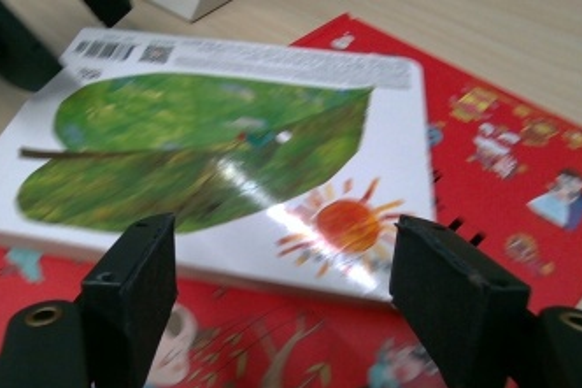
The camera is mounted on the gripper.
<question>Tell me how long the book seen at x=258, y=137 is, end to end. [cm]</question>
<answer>17.6 centimeters</answer>
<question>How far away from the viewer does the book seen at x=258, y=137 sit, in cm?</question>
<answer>15.8 centimeters</answer>
